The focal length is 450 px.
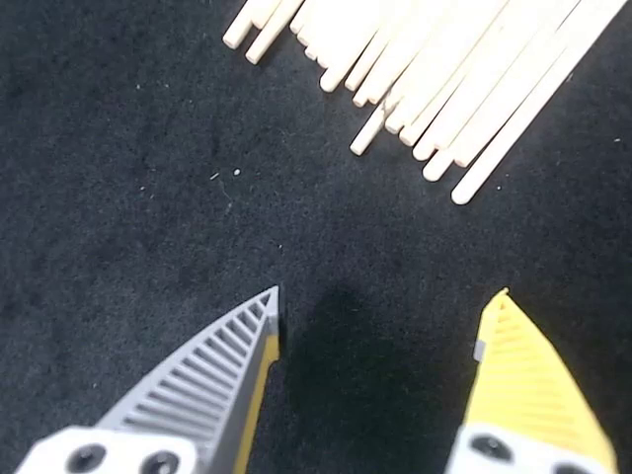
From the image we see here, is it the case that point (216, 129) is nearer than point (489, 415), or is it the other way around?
point (489, 415)

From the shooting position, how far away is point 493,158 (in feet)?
0.463

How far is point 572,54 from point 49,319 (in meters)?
0.192

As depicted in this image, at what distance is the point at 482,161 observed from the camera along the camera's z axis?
0.141 metres

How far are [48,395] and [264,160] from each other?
0.106 m

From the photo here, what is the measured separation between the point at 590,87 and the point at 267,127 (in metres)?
0.106

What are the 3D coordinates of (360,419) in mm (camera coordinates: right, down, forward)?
(17, 57, 137)

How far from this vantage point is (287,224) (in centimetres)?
14.9

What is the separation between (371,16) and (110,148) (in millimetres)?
102

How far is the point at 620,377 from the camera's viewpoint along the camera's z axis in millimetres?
132

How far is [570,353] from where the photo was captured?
0.440ft

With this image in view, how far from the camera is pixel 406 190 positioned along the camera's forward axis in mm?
147

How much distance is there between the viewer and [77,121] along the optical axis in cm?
16.4

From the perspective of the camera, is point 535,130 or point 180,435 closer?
point 180,435

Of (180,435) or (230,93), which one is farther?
(230,93)

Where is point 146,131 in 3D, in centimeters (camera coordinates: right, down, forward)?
(-5.6, -3.5, 16.0)

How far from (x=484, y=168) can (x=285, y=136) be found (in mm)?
65

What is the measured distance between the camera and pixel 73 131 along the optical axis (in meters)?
0.163

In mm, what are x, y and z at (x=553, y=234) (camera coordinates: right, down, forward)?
(77, 1, 140)

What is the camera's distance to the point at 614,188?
0.459 feet

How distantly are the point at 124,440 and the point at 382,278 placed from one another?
0.090m
